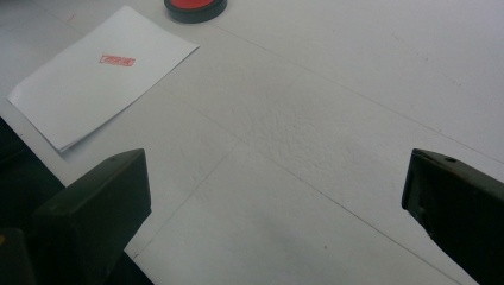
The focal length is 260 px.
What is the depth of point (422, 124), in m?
0.198
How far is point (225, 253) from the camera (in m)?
0.162
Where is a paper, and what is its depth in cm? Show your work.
Location: (95, 76)
Edges: (32, 124), (163, 28)
Size in pixels = sqrt((163 - 32)^2 + (124 - 28)^2) = 162 px
Actual size: about 15.1 cm
Distance = focal length * actual size / size in pixels = 260 * 15.1 / 162 = 24.2 cm
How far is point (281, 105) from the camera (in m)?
0.215
